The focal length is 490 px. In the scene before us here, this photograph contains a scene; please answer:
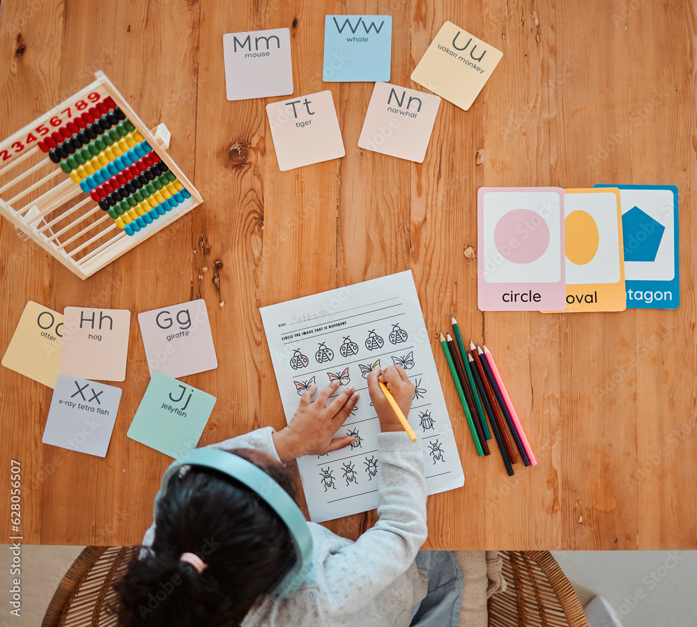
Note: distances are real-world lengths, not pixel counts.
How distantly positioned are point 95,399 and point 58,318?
0.54ft

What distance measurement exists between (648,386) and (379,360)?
49cm

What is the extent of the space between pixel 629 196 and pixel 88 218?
1000 millimetres

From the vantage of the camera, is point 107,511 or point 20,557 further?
point 20,557

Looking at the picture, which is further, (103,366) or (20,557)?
(20,557)

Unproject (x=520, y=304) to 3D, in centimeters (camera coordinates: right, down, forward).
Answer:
(31, -2, 89)

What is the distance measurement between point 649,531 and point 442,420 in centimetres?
41

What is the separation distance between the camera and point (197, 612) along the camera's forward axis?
0.59 metres

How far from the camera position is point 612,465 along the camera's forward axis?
2.85 ft

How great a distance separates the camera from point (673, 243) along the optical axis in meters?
0.90

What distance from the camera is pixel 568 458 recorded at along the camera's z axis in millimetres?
870

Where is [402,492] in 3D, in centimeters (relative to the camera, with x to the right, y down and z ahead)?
(9, 30, 81)

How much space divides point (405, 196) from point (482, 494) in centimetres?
56

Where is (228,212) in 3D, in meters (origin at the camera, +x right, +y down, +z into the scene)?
(-0.23, -0.19, 0.91)

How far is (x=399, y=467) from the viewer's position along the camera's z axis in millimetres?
817

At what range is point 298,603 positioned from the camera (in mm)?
717

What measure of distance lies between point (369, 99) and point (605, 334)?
62 cm

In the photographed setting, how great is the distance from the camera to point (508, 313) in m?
0.89

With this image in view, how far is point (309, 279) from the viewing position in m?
0.90

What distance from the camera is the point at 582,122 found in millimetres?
916
